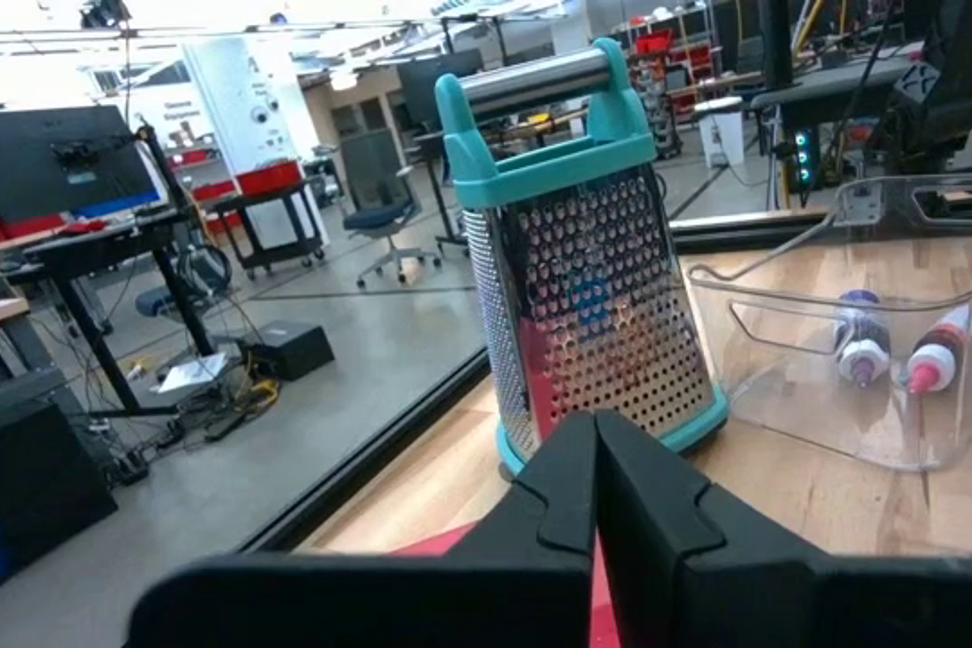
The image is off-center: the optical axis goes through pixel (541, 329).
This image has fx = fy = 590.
From the spot where the gripper fingertips meet, where is the grater? I want three numbers in millimetres, along the camera axes x right, y down, z forward. (18, -20, 223)
In the camera's frame, with x right, y down, z forward, what is the (x, y, z) position of the small bottle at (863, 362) in millimetres? (220, 23, 396)
